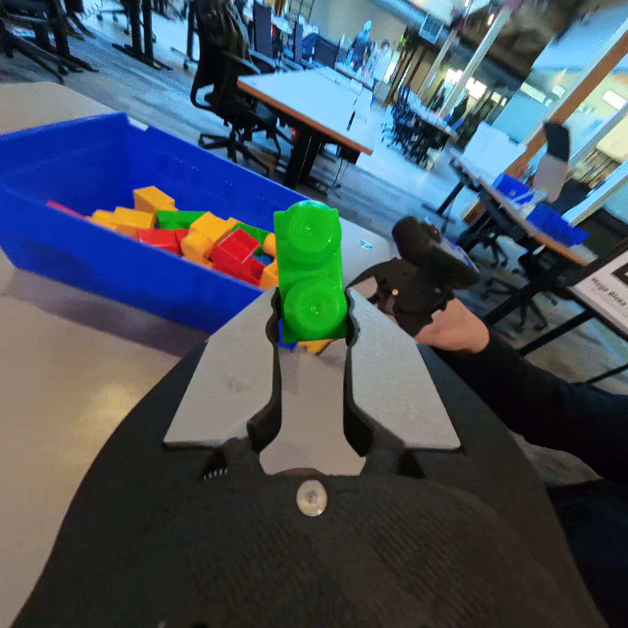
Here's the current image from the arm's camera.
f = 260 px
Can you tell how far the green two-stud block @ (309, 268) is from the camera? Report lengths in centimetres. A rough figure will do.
~12 centimetres

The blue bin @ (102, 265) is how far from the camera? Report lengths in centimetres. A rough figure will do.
~23 centimetres

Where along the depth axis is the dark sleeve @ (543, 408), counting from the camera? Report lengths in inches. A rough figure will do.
~16 inches

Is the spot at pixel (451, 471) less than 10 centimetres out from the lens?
yes

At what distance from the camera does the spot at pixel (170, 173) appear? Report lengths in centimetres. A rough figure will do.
~36 centimetres

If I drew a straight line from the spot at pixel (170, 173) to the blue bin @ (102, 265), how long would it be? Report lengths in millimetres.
~202 millimetres

